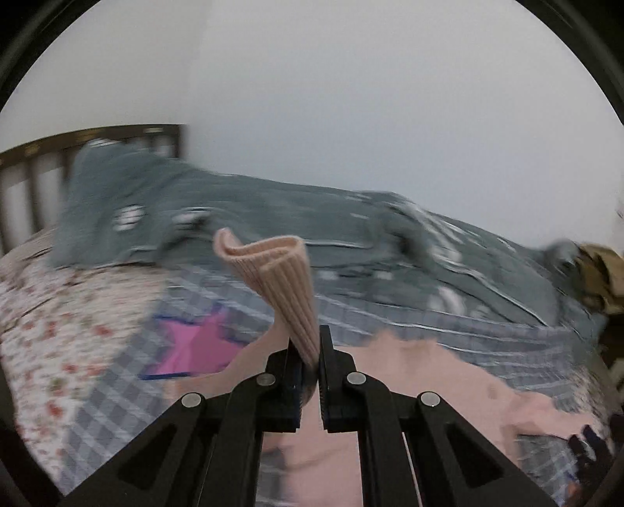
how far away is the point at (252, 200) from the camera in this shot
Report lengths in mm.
527 millimetres.
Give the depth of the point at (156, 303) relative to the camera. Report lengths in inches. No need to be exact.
14 inches.
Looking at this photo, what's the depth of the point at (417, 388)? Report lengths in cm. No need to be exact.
32 centimetres.
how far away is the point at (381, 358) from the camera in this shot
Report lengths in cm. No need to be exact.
36 centimetres.
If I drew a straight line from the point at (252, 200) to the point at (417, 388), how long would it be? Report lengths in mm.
505 millimetres.
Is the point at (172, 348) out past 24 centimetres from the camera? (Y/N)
Y.
